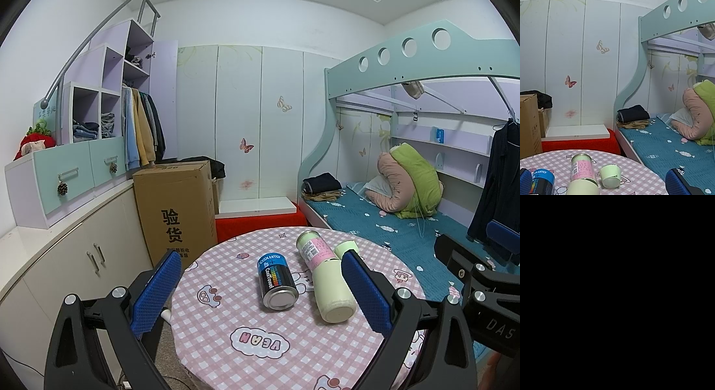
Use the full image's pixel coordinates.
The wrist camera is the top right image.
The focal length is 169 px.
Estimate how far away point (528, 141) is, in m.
1.162
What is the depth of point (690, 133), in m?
1.425
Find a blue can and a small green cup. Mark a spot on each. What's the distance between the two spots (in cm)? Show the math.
Blue can: at (541, 190), depth ≈ 35.3 cm
Small green cup: at (610, 176), depth ≈ 43.7 cm
Gap in the image plane ≈ 16.5 cm
Depth gap = 43.7 - 35.3 = 8.4 cm
Total distance = √(gap in the image plane² + depth gap²) = √(16.5² + 8.4²) = 18.5 cm
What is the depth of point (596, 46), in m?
1.707
